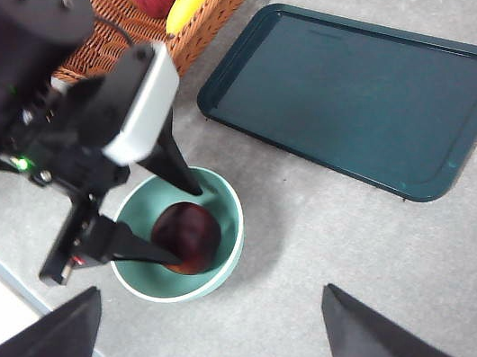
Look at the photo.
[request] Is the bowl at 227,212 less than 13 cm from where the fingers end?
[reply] No.
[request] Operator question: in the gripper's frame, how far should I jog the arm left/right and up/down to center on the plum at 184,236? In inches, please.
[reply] Left by 0.9 in / down by 2.8 in.
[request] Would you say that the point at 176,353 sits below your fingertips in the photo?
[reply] Yes.
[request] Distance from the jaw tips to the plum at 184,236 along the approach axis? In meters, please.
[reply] 0.188 m.
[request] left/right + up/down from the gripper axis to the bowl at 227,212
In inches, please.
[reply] Right by 0.5 in / down by 2.7 in.
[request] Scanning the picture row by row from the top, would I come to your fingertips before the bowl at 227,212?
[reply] No.
